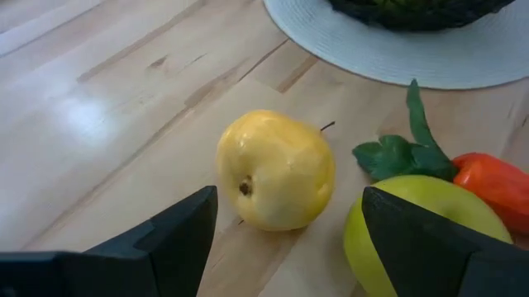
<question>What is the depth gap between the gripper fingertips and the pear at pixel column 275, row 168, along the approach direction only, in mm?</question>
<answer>44 mm</answer>
